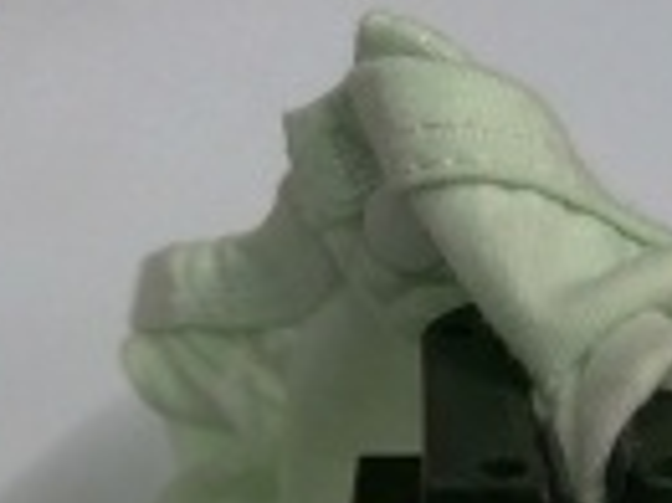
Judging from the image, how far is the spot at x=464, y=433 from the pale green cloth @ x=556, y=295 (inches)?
It comes to 0.7 inches.

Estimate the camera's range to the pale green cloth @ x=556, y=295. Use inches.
About 3.9 inches from the camera.

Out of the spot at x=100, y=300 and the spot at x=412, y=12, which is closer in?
The spot at x=100, y=300, by the look of it.

